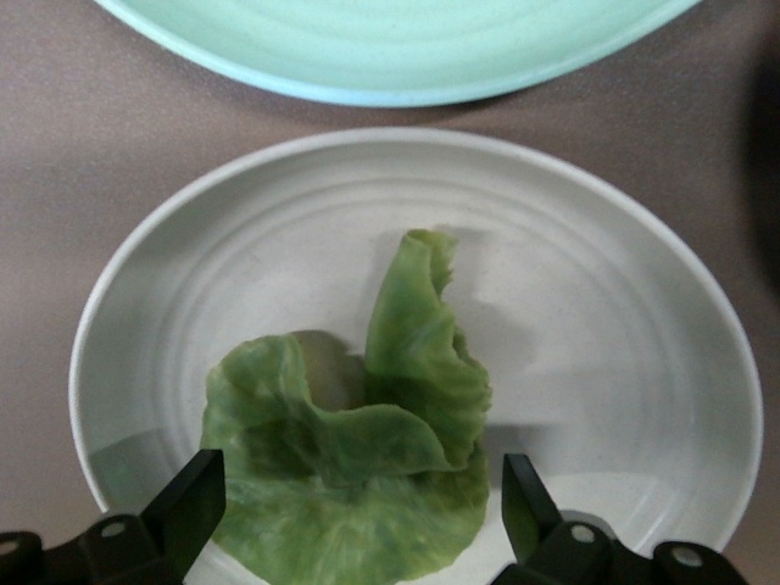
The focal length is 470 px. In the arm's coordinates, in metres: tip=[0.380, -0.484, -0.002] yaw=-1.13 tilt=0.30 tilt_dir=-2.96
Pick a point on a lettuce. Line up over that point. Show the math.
Lettuce: pixel (354, 475)
Where the gripper would land: (364, 476)
Gap right in the image ≈ -0.001 m
Gap up in the image ≈ 0.013 m
Image right, in the arm's axes = (cos(yaw), sin(yaw)) = (cos(-1.13), sin(-1.13)) = (0.427, -0.904)
Image up, in the arm's axes = (-sin(yaw), cos(yaw)) = (0.904, 0.427)
Move = gap right × image right + gap up × image up = -0.001 × (0.427, -0.904) + 0.013 × (0.904, 0.427) = (0.011, 0.006) m
Target = tip + move = (0.380, -0.484) + (0.011, 0.006) = (0.391, -0.478) m
Length of the move = √(0.011² + 0.006²) = 0.013 m
Lined up before the move (within 0.02 m)? 0.013 < 0.02, so yes
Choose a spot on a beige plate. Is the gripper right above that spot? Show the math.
Beige plate: pixel (585, 318)
Where the gripper would land: (364, 476)
Gap right in the image ≈ 0.065 m
Gap up in the image ≈ 0.063 m
Image right, in the arm's axes = (cos(yaw), sin(yaw)) = (cos(-1.13), sin(-1.13)) = (0.427, -0.904)
Image up, in the arm's axes = (-sin(yaw), cos(yaw)) = (0.904, 0.427)
Move = gap right × image right + gap up × image up = 0.065 × (0.427, -0.904) + 0.063 × (0.904, 0.427) = (0.085, -0.032) m
Target = tip + move = (0.380, -0.484) + (0.085, -0.032) = (0.465, -0.516) m
Length of the move = √(0.085² + (-0.032)²) = 0.091 m
Lined up (within 0.02 m)? 0.091 ≥ 0.02, so no
